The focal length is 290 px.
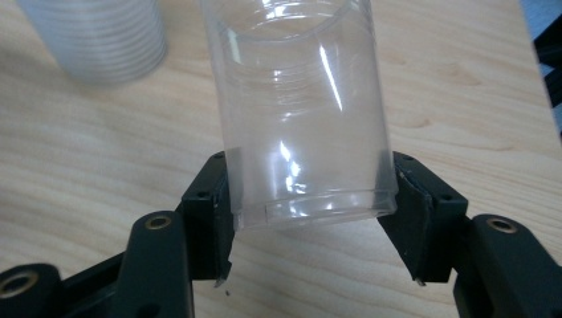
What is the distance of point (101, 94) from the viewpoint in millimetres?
182

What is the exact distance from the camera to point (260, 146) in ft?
0.241

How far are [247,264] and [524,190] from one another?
191 millimetres

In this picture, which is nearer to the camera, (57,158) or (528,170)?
(57,158)

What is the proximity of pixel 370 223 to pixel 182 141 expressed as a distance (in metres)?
0.122

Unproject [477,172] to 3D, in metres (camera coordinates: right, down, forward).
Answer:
(0.135, 0.009, 0.195)

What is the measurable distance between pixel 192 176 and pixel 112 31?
9.2cm

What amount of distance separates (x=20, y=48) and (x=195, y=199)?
0.212 meters

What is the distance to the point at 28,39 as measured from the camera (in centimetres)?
19.6

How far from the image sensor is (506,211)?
0.183 meters

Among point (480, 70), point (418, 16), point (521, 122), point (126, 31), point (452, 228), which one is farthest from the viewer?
point (418, 16)

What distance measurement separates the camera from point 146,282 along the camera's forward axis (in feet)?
0.161

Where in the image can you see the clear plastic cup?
(305, 113)

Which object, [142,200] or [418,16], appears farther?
[418,16]

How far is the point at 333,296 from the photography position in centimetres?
14.4

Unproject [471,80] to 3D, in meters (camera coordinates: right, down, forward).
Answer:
(0.162, -0.068, 0.242)

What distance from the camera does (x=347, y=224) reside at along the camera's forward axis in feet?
0.536

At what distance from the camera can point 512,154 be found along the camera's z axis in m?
0.208
